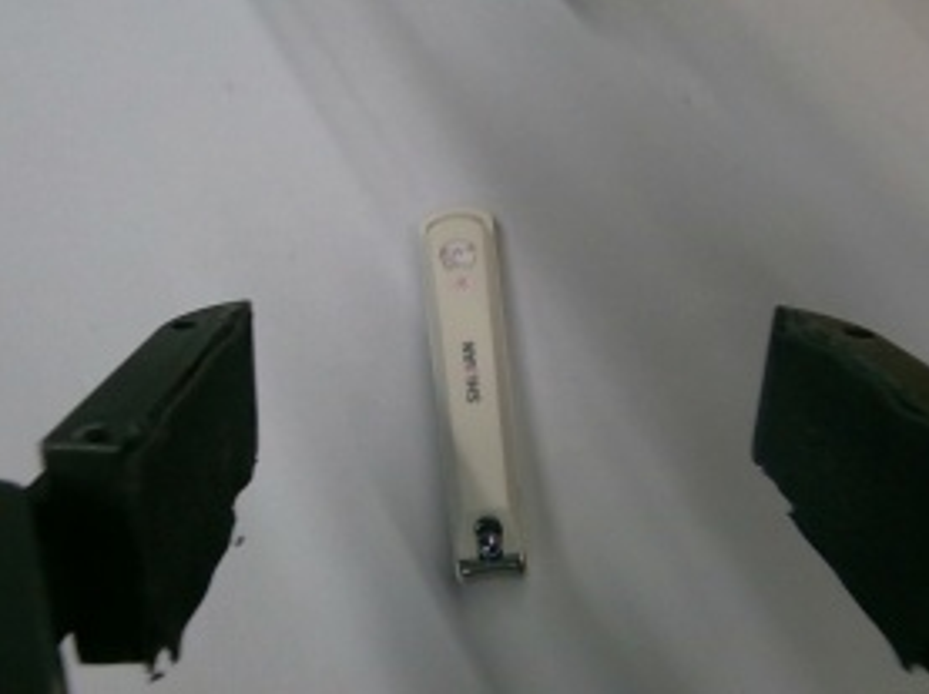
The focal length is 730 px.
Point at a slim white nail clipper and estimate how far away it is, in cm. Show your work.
Pixel: (464, 306)
Opposite edges: (456, 211), (489, 572)
Apparent size = √((489 − 456)² + (572 − 211)²) = 363 px
Actual size ≈ 6.9 cm
Distance from the camera = focal length × actual size ÷ apparent size = 730 × 6.9 ÷ 363 = 13.9 cm
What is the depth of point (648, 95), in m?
0.161
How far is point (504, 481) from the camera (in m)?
0.128
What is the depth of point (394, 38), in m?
0.171
